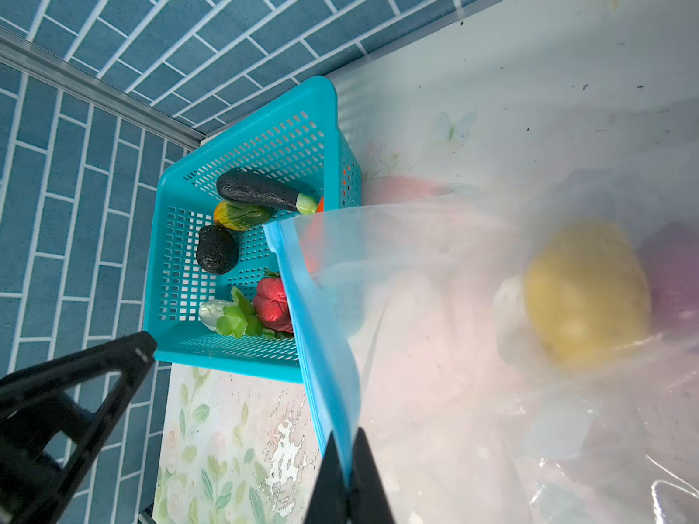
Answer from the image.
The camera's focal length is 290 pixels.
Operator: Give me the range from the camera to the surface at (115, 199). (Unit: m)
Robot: roughly 0.548 m
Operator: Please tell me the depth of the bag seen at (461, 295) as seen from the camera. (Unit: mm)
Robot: roughly 271 mm
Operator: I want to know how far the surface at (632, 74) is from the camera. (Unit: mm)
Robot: roughly 240 mm
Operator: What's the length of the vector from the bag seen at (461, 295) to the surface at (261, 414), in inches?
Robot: roughly 12.6 in
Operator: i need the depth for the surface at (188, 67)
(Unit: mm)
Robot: roughly 474 mm
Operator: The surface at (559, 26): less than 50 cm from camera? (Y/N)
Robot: Y
